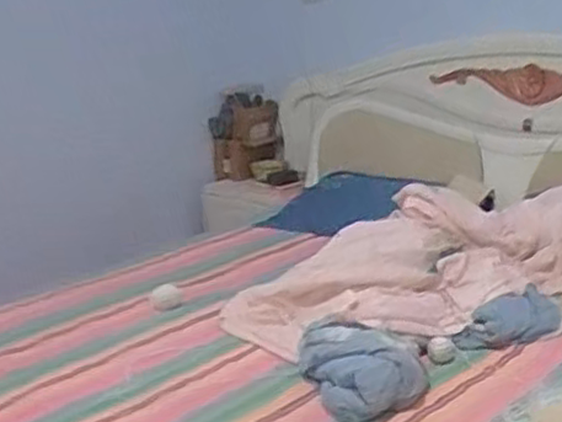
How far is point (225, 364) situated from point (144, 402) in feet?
0.808

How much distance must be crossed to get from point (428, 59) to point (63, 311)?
4.924 feet

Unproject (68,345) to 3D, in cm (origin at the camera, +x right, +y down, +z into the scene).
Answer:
(-51.8, 32.8, 191.4)

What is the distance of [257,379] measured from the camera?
69.04 inches

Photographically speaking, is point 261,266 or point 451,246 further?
point 261,266

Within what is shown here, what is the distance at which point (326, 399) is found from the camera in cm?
156.6

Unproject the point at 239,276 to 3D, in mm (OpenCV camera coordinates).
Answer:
(-125, 196, 2324)

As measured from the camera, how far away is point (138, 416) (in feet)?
5.186

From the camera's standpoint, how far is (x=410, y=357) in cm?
160.6

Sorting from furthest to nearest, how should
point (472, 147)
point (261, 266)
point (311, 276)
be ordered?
point (472, 147) → point (261, 266) → point (311, 276)

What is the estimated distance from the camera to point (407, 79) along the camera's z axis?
9.194 ft

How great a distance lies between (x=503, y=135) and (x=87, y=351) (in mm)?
1598

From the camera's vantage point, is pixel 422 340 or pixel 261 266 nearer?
pixel 422 340

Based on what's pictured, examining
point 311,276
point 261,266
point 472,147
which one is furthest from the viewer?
point 472,147

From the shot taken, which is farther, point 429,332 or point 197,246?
point 197,246

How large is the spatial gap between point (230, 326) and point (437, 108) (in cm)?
123.1

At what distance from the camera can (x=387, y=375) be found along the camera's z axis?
1.535 m

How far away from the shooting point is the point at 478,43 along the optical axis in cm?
264.0

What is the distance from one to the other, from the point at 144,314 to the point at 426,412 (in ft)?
2.941

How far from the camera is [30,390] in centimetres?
175.0

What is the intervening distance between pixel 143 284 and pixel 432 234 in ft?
2.816

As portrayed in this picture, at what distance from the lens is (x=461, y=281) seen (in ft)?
6.388

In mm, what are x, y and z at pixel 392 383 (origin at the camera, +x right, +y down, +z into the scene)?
(225, 347, 1530)
